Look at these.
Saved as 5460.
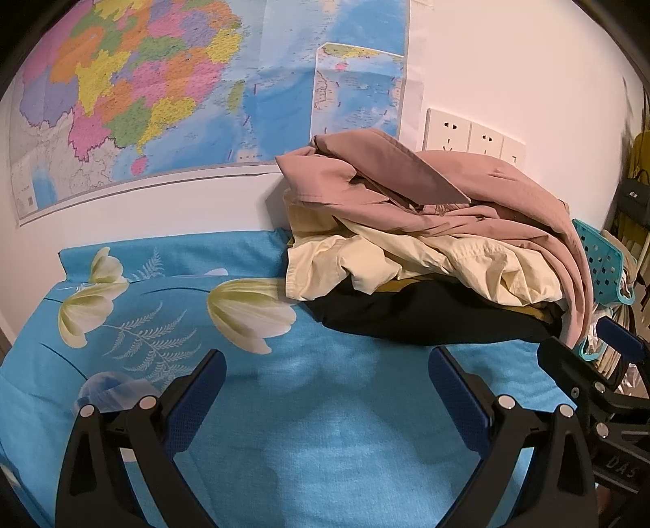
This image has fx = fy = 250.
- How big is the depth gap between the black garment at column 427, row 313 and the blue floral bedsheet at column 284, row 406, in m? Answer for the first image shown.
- 0.060 m.
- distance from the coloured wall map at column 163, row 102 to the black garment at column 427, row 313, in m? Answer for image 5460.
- 0.464 m.
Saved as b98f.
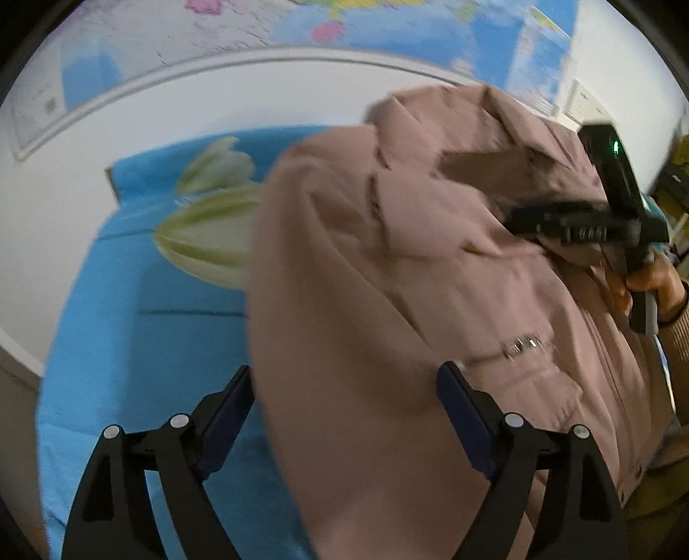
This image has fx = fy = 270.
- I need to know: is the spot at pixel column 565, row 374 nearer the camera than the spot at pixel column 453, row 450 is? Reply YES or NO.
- NO.
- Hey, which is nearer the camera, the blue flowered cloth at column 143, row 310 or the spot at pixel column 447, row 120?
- The blue flowered cloth at column 143, row 310.
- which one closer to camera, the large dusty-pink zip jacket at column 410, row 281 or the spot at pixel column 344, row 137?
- The large dusty-pink zip jacket at column 410, row 281.
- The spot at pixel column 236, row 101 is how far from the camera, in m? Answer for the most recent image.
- 0.252 m.
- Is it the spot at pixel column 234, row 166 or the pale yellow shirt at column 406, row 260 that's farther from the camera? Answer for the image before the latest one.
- The spot at pixel column 234, row 166.
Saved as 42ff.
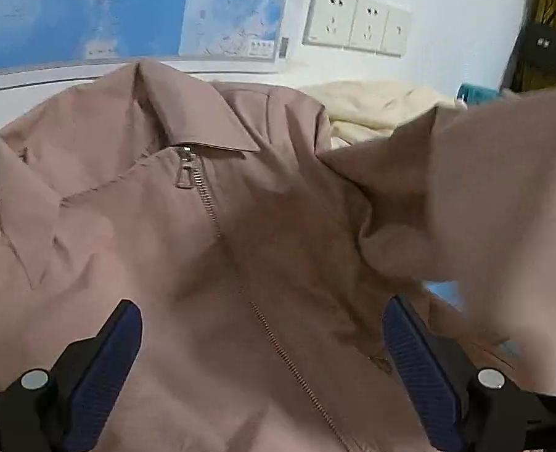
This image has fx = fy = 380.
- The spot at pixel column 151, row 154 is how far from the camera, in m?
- 0.316 m.
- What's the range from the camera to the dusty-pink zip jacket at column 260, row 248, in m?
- 0.298 m.
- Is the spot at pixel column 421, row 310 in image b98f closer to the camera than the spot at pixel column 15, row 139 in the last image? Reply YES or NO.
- YES.
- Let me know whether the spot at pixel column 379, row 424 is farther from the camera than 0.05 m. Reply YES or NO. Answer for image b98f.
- YES.
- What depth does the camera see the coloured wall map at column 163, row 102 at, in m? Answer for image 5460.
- 0.239 m.
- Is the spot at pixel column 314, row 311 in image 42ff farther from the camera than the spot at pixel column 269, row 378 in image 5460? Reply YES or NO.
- YES.
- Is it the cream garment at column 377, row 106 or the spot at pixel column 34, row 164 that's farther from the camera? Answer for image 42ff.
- The cream garment at column 377, row 106.
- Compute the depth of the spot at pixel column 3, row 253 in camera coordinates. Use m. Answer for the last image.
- 0.239 m.
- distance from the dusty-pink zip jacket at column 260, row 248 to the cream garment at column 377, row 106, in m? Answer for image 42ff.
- 0.256 m.
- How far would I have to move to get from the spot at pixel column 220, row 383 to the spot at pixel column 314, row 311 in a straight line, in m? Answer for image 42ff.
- 0.090 m.
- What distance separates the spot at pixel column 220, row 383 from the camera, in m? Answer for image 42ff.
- 0.226 m.
